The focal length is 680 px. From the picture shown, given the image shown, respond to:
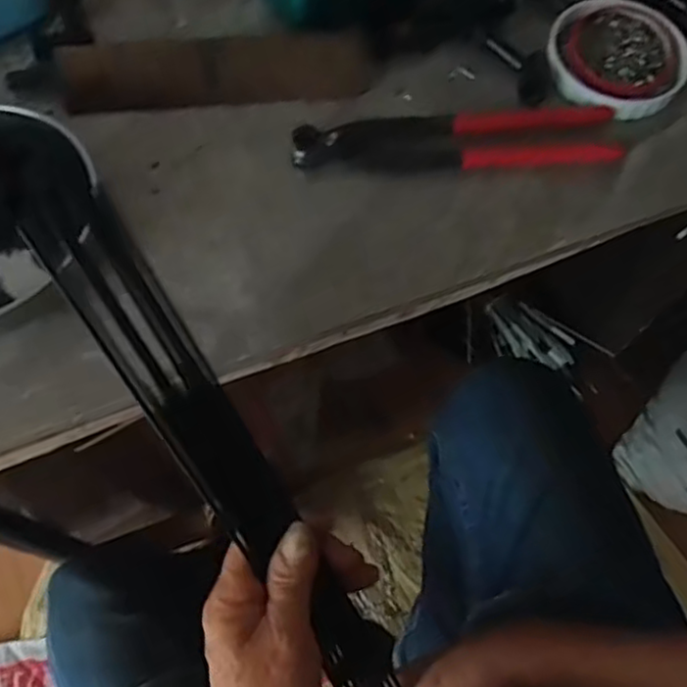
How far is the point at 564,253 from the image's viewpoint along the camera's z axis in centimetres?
42.1

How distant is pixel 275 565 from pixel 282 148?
24.5 cm

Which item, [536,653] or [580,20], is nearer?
[536,653]

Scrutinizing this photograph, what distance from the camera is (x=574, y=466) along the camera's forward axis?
21.73 inches

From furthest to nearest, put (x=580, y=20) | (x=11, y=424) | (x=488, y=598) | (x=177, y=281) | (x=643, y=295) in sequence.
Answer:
(x=643, y=295), (x=488, y=598), (x=580, y=20), (x=177, y=281), (x=11, y=424)

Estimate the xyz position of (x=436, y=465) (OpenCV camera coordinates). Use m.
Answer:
(0.085, 0.112, 0.619)

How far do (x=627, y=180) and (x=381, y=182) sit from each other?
15.6cm

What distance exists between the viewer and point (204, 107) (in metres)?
0.44

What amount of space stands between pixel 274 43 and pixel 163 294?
0.17m

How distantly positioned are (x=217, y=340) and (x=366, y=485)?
78.1 centimetres

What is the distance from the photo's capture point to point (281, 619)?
32.7cm

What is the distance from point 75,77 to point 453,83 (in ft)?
0.77

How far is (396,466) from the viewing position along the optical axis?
1.16 meters

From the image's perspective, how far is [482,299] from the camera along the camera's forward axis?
126.2 cm

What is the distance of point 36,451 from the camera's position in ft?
1.15

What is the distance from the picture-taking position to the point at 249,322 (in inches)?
14.56

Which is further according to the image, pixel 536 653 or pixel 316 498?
pixel 316 498

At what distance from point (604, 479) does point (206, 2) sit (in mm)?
473

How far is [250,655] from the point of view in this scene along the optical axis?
32.0 cm

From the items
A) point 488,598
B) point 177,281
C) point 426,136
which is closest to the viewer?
point 177,281

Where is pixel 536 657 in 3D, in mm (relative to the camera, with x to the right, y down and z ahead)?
(115, 187, 397)

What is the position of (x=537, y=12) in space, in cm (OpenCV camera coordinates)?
(13.3, -22.6, 47.4)

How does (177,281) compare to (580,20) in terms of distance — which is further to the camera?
(580,20)
